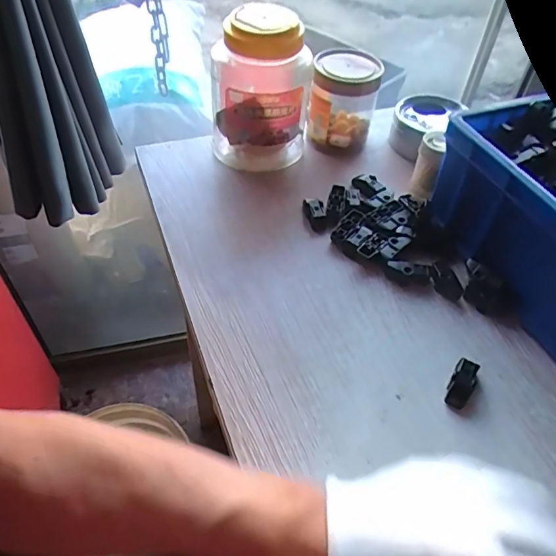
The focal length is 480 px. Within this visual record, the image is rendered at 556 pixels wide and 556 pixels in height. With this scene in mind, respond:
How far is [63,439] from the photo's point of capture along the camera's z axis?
0.297 m

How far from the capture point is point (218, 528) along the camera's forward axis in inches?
10.99

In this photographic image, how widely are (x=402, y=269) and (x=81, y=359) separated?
969 millimetres

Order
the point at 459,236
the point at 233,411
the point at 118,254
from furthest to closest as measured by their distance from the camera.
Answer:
the point at 118,254 > the point at 459,236 > the point at 233,411

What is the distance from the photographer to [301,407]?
0.398m

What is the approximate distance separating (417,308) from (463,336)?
0.050 meters

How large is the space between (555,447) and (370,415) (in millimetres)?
149

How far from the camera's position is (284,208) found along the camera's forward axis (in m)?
0.570

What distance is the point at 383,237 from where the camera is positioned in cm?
51.4

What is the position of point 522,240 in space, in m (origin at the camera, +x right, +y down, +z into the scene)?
(0.223, -0.034, 0.436)

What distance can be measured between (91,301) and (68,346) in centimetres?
12.0

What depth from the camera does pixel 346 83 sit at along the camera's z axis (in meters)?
0.585

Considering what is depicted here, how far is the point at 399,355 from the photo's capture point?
44.0 centimetres

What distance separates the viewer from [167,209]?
55.3cm

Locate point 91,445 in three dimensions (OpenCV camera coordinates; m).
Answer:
(-0.117, 0.105, 0.300)

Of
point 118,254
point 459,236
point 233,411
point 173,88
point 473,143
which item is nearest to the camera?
point 233,411

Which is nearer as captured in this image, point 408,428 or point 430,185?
point 408,428

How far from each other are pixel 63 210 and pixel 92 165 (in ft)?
0.270

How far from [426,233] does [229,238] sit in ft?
0.711

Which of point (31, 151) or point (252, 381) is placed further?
point (31, 151)

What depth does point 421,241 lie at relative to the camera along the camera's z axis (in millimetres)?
511

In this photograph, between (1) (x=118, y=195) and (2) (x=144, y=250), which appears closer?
(1) (x=118, y=195)

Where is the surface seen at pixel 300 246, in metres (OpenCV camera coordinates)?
(0.024, -0.035, 0.530)
